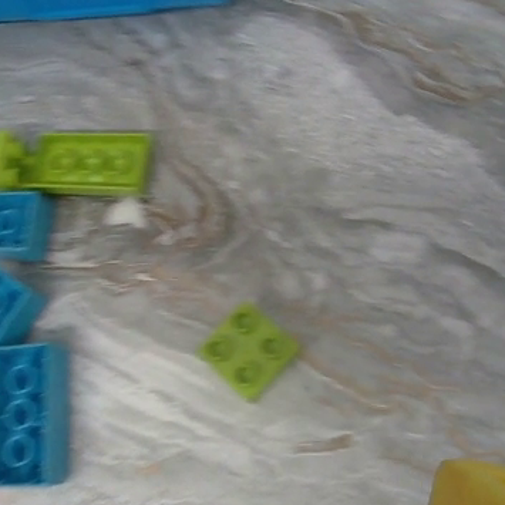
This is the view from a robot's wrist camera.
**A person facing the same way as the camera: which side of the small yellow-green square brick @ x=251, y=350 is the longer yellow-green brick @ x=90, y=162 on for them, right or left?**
left

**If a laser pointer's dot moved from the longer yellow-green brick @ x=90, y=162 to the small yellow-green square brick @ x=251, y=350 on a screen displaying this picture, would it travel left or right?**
right

